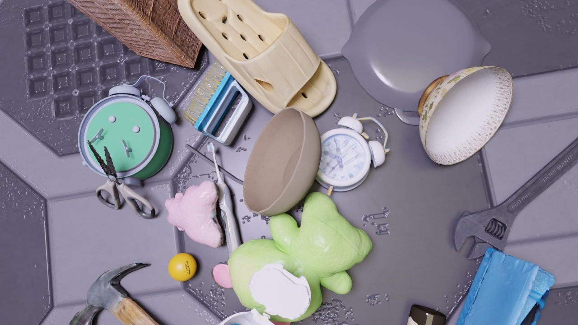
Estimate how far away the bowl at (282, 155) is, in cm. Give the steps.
Edge pixels: (303, 112), (262, 215)
Real size across the line of sight ≈ 15.1 cm
Size in the image = √((303 − 262)² + (215 − 112)²) = 111 px
Focal length ≈ 410 px
Depth = focal length × real size ÷ size in the image = 410 × 15.1 ÷ 111 = 55.8 cm
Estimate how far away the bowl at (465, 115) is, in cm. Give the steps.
Edge pixels: (506, 70), (425, 151)
Real size across the line of sight ≈ 15.5 cm
Size in the image = √((506 − 425)² + (151 − 70)²) = 115 px
Depth = focal length × real size ÷ size in the image = 410 × 15.5 ÷ 115 = 55.3 cm
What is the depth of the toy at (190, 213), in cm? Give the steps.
Edge pixels: (207, 180), (207, 245)
Real size across the line of sight ≈ 9.5 cm
Size in the image = 245 − 180 = 65 px
Depth = focal length × real size ÷ size in the image = 410 × 9.5 ÷ 65 = 59.9 cm
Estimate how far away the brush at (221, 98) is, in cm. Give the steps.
Edge pixels: (232, 75), (200, 131)
Real size across the line of sight ≈ 9.7 cm
Size in the image = √((232 − 200)² + (131 − 75)²) = 64 px
Depth = focal length × real size ÷ size in the image = 410 × 9.7 ÷ 64 = 62.1 cm
